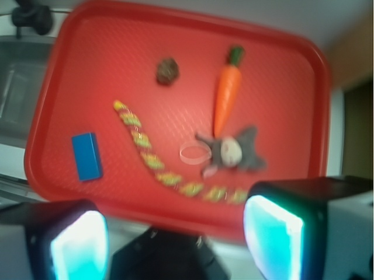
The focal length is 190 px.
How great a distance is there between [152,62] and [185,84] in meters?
0.06

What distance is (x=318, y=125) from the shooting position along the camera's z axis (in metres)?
0.27

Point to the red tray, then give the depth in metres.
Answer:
[99,52], 0.283 metres

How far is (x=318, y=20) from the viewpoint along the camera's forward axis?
262 millimetres

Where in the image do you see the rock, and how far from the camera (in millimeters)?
[167,70], 271 millimeters

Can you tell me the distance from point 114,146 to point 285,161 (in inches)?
9.64

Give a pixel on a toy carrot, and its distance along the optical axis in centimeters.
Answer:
(226, 91), 26.7 centimeters

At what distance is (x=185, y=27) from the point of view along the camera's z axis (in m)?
0.29

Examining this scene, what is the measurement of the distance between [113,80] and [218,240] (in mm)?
271

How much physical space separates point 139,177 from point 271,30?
0.30m

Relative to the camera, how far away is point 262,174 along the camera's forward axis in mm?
268

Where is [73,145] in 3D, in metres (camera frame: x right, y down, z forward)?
(-0.144, 0.005, 0.261)

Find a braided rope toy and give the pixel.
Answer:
(169, 179)

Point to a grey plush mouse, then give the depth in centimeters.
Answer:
[233,151], 25.7 centimeters

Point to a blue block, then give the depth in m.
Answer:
(86, 156), 0.259 m

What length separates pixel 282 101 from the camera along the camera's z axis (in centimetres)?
28.3

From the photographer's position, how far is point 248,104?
0.28m

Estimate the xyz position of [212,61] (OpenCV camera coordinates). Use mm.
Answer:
(52, -122, 286)

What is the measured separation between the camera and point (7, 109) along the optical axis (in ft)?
0.96

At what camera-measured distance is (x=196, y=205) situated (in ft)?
0.86
